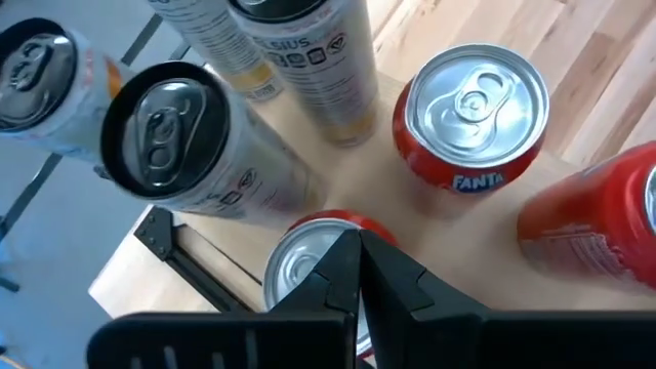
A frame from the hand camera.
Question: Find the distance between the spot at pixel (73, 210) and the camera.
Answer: 1555 mm

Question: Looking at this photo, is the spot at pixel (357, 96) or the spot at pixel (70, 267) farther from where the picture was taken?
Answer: The spot at pixel (70, 267)

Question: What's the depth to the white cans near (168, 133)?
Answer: 120 mm

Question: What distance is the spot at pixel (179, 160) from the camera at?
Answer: 118 mm

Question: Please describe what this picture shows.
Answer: The picture shows a black gripper above a light wooden surface on which several white and red beverage cans are standing.

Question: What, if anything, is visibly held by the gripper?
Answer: Nothing is visibly held.

